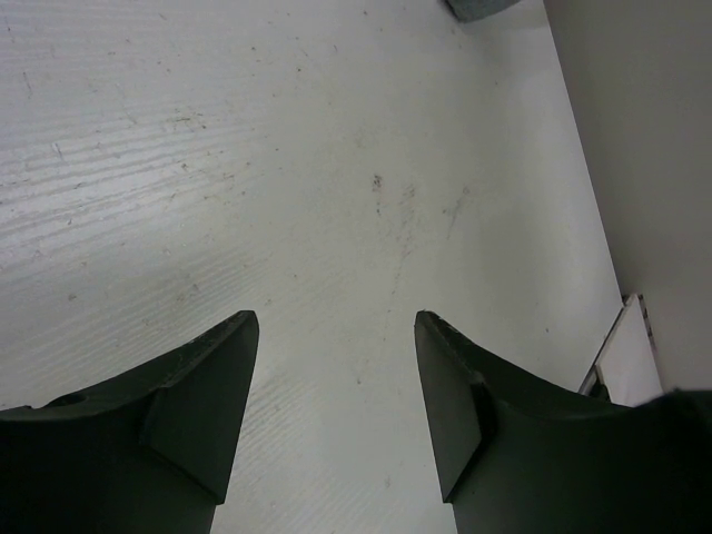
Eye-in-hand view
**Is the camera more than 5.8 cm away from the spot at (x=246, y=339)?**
Yes

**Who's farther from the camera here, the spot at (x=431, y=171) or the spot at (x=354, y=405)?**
spot at (x=431, y=171)

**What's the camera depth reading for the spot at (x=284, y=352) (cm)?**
20

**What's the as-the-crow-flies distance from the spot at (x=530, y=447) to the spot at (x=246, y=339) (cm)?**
10

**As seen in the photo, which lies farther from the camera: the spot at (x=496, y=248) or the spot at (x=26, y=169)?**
spot at (x=496, y=248)

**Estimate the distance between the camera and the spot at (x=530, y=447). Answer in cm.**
6

